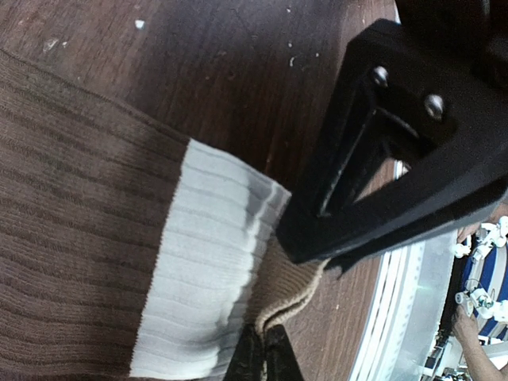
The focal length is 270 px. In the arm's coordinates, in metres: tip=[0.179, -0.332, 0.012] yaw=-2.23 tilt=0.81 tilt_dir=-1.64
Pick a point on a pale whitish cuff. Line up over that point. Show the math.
Pale whitish cuff: at (207, 271)
Where the gripper would land: (250, 329)
Offset right in the image ≈ -0.019 m
Offset up in the image ≈ 0.028 m
Image right, in the arm's axes = (cos(yaw), sin(yaw)) = (cos(-2.23), sin(-2.23)) = (-0.612, -0.790)
Image up, in the arm's axes = (-sin(yaw), cos(yaw)) = (0.790, -0.612)
Move = offset right × image right + offset up × image up = -0.019 × (-0.612, -0.790) + 0.028 × (0.790, -0.612) = (0.034, -0.002) m
New position = tip + move = (0.179, -0.332) + (0.034, -0.002) = (0.213, -0.334) m
Distance to move = √(0.034² + (-0.002)²) = 0.034 m
Lined up to begin with (within 0.02 m)? 0.034 ≥ 0.02, so no
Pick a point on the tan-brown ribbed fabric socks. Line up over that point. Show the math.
Tan-brown ribbed fabric socks: at (80, 230)
Where the gripper would land: (250, 329)
Offset right in the image ≈ -0.059 m
Offset up in the image ≈ 0.044 m
Image right, in the arm's axes = (cos(yaw), sin(yaw)) = (cos(-2.23), sin(-2.23)) = (-0.612, -0.790)
Image up, in the arm's axes = (-sin(yaw), cos(yaw)) = (0.790, -0.612)
Move = offset right × image right + offset up × image up = -0.059 × (-0.612, -0.790) + 0.044 × (0.790, -0.612) = (0.071, 0.020) m
New position = tip + move = (0.179, -0.332) + (0.071, 0.020) = (0.250, -0.312) m
Distance to move = √(0.071² + 0.020²) = 0.074 m
Lined up to begin with (within 0.02 m)? 0.074 ≥ 0.02, so no
